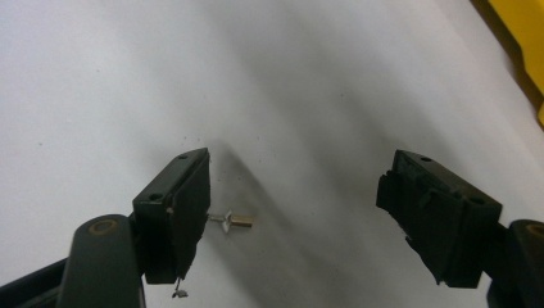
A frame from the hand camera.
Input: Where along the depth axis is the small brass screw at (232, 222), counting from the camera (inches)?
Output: about 4.4 in
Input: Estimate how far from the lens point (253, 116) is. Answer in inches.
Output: about 4.6 in
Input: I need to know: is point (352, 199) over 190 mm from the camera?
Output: no
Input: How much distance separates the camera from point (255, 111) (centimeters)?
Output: about 11.6 cm
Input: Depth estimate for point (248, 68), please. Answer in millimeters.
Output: about 116 mm
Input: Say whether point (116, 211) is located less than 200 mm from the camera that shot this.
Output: yes
